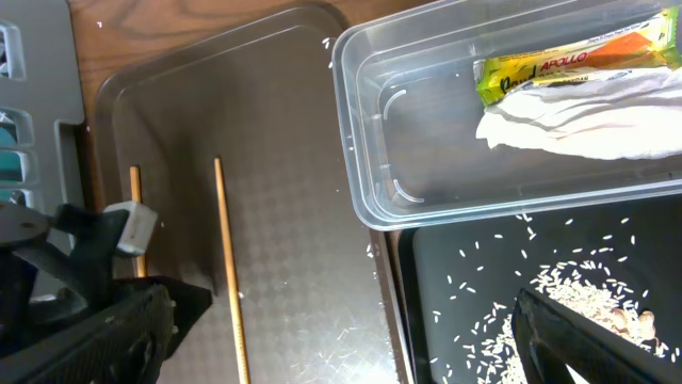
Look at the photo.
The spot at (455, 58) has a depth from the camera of 11.4 in.
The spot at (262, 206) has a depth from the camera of 13.6 in.
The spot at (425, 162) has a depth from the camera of 11.8 in.
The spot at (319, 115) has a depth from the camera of 13.1 in.
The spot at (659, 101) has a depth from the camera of 9.3 in.
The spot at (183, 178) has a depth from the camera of 14.6 in.
